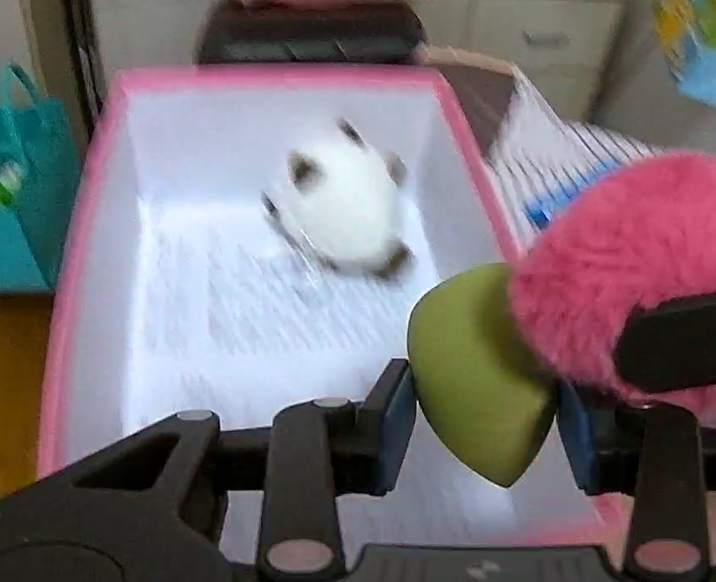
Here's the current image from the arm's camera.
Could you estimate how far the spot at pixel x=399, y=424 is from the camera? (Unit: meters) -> 0.129 m
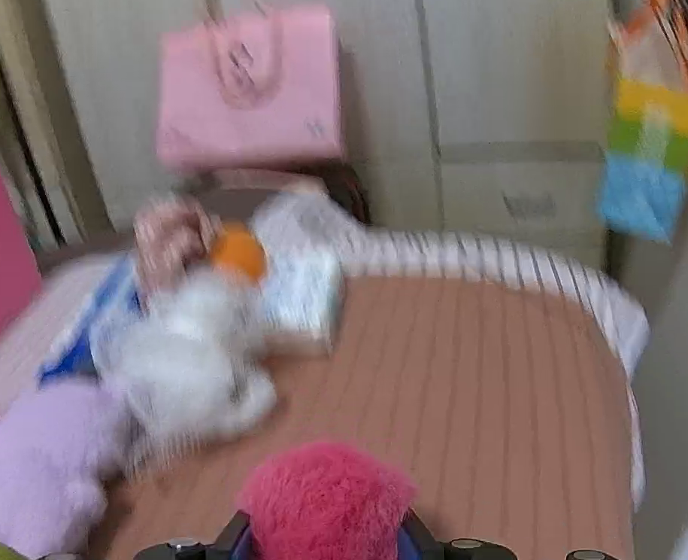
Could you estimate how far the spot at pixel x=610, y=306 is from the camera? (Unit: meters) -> 0.329 m
